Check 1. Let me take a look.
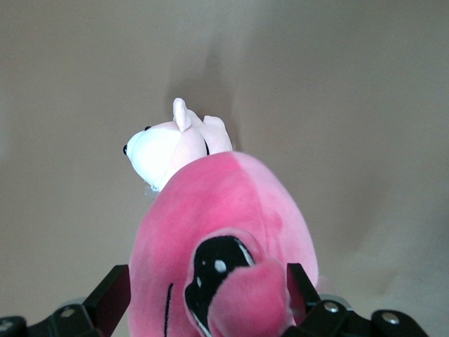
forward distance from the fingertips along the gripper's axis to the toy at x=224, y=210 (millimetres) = 7
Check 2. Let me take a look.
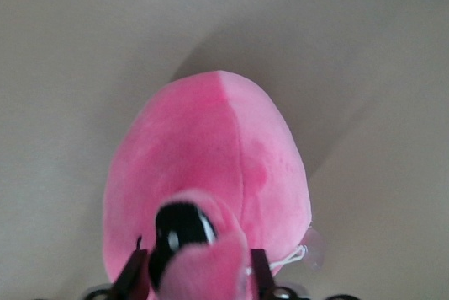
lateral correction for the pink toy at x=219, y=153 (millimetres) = right: 10
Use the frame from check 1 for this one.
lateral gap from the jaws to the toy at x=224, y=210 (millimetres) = right: 10
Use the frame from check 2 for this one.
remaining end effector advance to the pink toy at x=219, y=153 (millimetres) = 16
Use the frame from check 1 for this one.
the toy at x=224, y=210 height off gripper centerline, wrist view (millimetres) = up: 34
